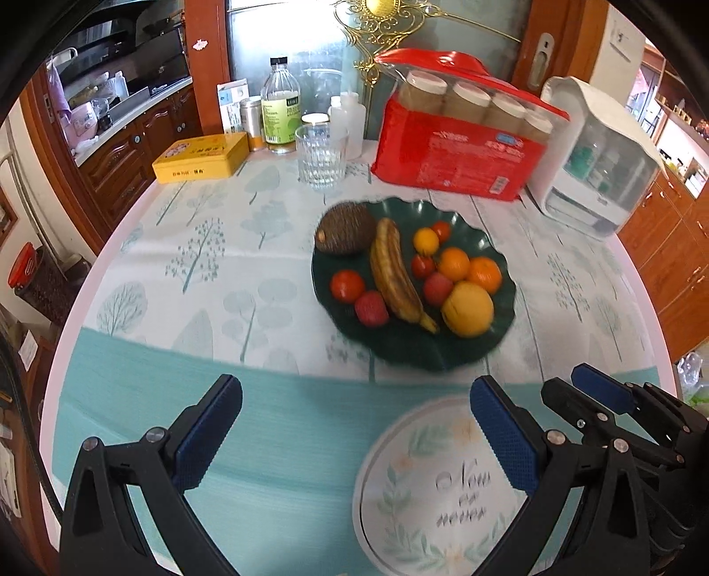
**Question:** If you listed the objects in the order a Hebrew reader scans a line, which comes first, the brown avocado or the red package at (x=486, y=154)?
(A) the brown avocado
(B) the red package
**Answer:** B

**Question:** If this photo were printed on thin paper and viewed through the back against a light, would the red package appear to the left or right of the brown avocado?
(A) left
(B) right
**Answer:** A

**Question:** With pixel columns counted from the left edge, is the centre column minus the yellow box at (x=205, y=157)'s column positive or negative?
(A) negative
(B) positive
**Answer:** B

